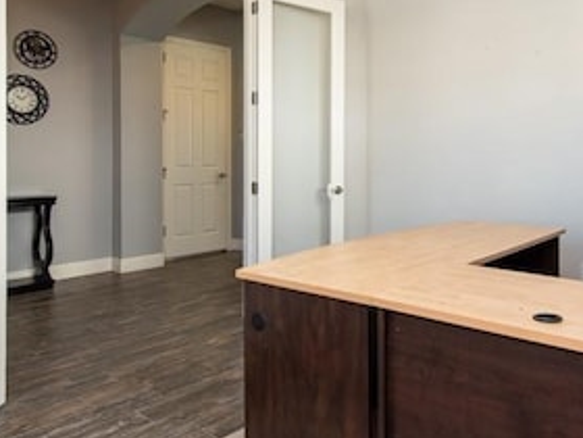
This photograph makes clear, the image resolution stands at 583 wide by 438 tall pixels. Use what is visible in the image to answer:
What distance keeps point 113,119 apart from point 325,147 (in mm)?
2437

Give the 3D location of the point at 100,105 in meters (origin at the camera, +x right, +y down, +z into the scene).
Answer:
(-1.75, -1.12, 5.40)

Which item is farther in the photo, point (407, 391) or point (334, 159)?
point (334, 159)

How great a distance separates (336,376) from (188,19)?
513cm

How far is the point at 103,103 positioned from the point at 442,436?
15.9 feet

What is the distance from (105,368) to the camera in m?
3.15

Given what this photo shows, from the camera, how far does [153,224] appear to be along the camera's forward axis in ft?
18.6

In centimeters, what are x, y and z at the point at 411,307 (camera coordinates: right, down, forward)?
(33, 23, 142)

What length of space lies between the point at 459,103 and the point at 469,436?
291 cm

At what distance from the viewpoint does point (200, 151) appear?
6209mm

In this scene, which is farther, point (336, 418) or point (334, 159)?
point (334, 159)

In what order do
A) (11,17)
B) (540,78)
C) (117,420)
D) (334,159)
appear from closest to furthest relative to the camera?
(117,420)
(540,78)
(334,159)
(11,17)

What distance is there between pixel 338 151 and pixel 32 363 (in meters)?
2.23

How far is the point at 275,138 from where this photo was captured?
12.3 ft

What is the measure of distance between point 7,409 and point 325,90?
2671mm

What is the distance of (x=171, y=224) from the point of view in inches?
236

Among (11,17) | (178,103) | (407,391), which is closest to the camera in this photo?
(407,391)

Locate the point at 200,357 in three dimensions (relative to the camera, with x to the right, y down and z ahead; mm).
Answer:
(-463, 753, 3226)

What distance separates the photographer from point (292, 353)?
1.77 meters

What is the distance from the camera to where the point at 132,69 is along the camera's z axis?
5369mm

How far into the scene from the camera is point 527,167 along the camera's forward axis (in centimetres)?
343

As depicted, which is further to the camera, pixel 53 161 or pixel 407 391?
pixel 53 161

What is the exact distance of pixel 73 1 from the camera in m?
5.13
